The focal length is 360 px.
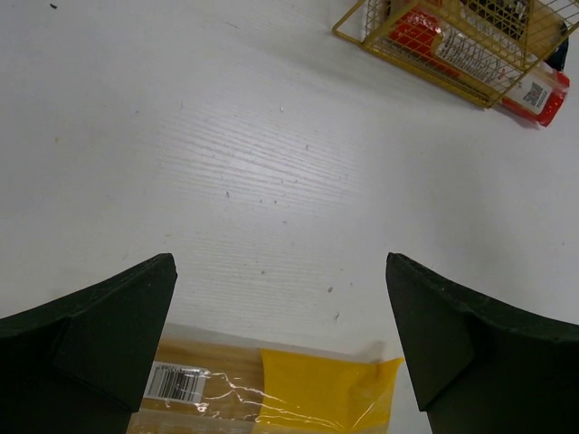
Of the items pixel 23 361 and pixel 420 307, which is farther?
pixel 420 307

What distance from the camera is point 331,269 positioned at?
0.34 meters

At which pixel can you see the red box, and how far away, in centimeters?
[425,32], 36.3 centimeters

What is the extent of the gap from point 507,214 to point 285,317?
0.33m

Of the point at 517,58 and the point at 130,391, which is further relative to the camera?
the point at 517,58

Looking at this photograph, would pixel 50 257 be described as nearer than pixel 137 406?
No

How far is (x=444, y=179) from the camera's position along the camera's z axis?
409 millimetres

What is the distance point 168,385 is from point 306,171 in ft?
0.68

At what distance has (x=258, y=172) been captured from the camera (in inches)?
12.20

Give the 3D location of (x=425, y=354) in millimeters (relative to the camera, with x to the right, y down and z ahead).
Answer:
(41, 40, 107)

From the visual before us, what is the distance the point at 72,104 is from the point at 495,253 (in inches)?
18.61

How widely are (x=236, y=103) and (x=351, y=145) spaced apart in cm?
12.1

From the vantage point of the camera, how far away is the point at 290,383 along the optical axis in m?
0.28

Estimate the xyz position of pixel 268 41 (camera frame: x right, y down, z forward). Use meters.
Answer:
(-0.022, -0.165, 0.320)

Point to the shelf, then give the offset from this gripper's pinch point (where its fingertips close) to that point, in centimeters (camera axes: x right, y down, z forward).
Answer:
(452, 45), offset (18.0, -20.7, 23.0)

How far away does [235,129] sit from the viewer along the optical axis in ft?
0.99

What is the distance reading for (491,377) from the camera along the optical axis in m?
0.07

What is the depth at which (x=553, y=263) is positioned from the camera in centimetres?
49.8

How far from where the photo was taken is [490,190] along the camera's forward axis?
0.45m
